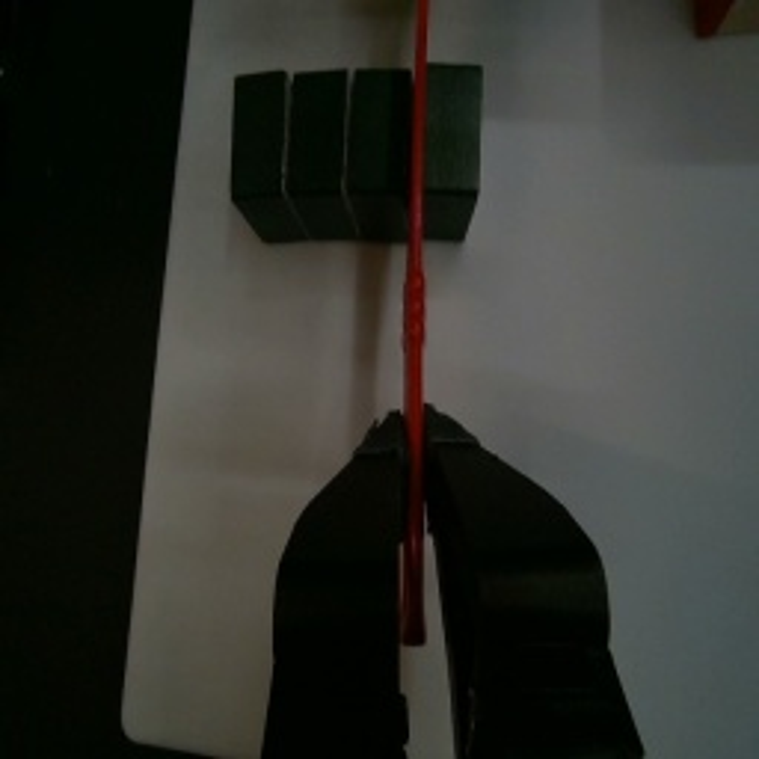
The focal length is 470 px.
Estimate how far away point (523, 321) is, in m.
0.177
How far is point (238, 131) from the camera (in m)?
0.152
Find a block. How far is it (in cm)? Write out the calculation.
Location: (259, 123)
Edge pixels: (231, 162), (281, 156)
Size in the image = √((281 − 231)² + (162 − 156)²) = 50 px
Actual size ≈ 1.7 cm
Distance = focal length × actual size ÷ size in the image = 470 × 1.7 ÷ 50 = 16.0 cm
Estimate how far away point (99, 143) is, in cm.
19.8
